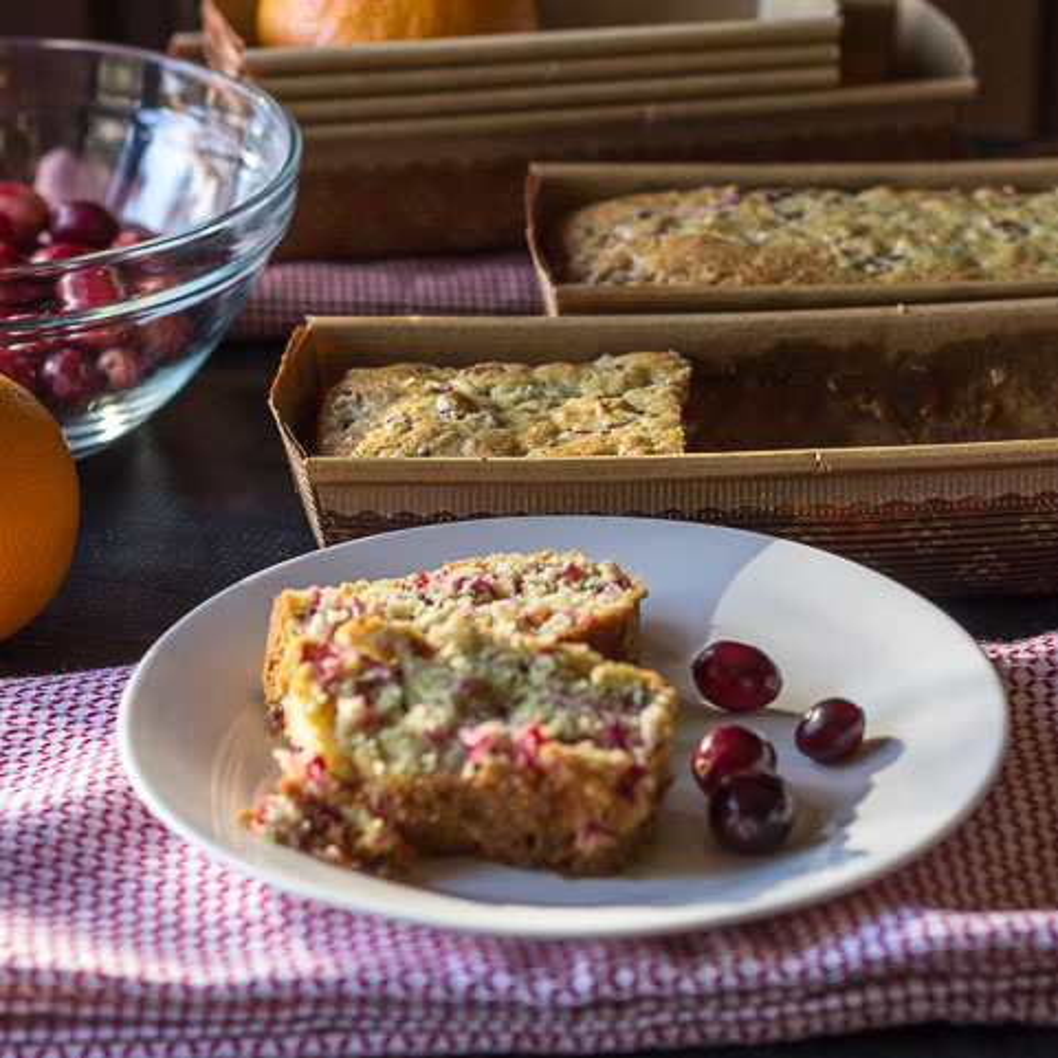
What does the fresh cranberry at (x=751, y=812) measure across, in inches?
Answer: I'd say 0.7 in.
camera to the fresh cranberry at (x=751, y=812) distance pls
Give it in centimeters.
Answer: It's about 51.1 cm away.
